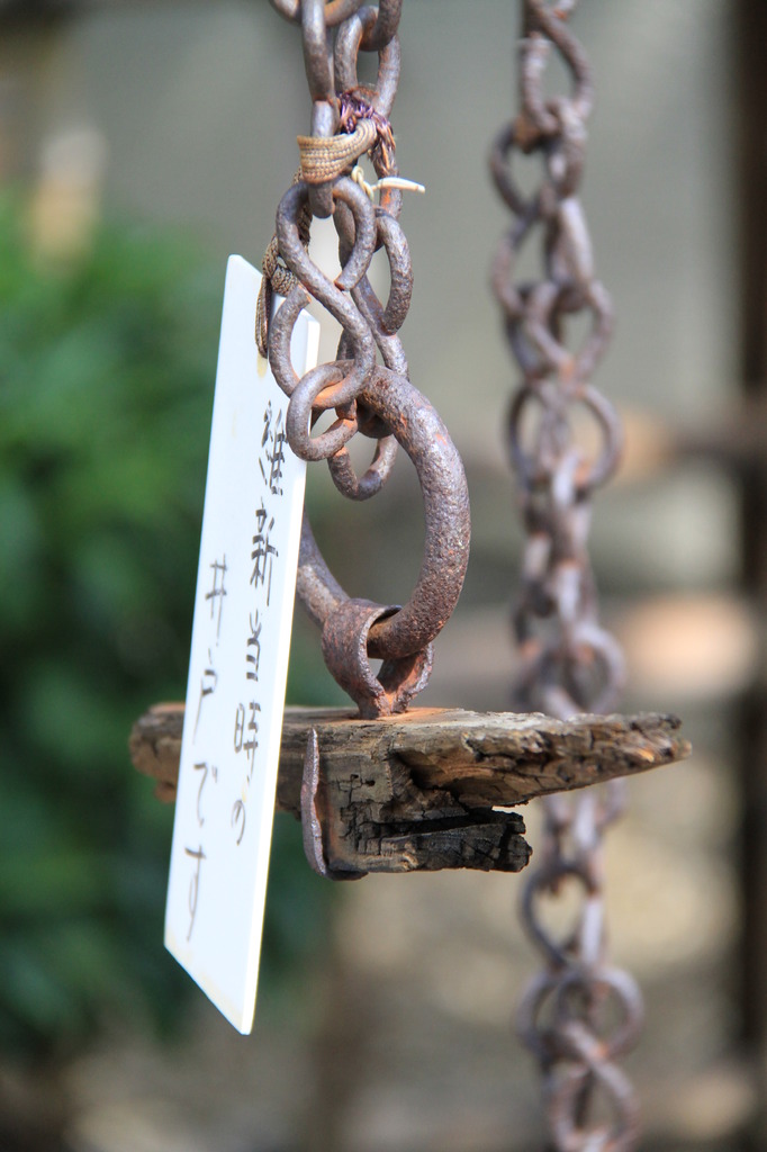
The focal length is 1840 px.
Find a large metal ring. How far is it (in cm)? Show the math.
Location: (438, 525)
Opposite edges: (389, 659), (424, 398)
Size in pixels = sqrt((424 - 389)^2 + (659 - 398)^2) = 263 px
True size: about 7.6 cm
Distance from the camera = focal length * true size / size in pixels = 1840 * 7.6 / 263 = 53.2 cm
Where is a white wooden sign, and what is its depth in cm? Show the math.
Location: (240, 665)
Opposite edges: (217, 1005), (256, 273)
Size in pixels = sqrt((256 - 217)^2 + (1005 - 273)^2) = 733 px
True size: about 23.1 cm
Distance from the camera = focal length * true size / size in pixels = 1840 * 23.1 / 733 = 58.0 cm
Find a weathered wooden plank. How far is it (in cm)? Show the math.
Location: (430, 777)
Opposite edges: (140, 768), (687, 750)
Size in pixels = sqrt((687 - 140)^2 + (768 - 750)^2) = 547 px
True size: about 15.7 cm
Distance from the camera = focal length * true size / size in pixels = 1840 * 15.7 / 547 = 52.8 cm
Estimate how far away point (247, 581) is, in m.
0.575
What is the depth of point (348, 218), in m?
0.540
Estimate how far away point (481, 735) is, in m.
0.500
